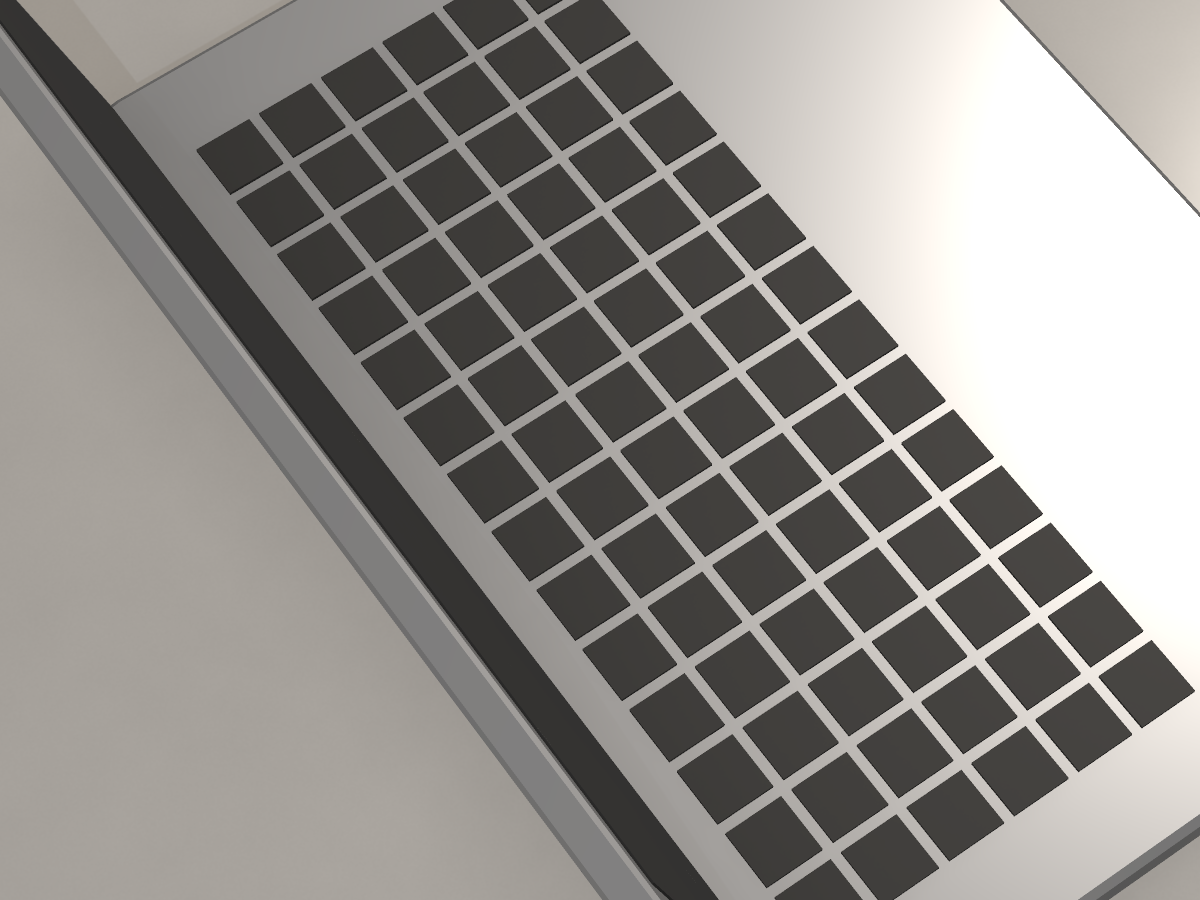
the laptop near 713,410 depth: 0.847 m
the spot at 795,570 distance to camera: 0.826 m
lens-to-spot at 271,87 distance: 0.892 m
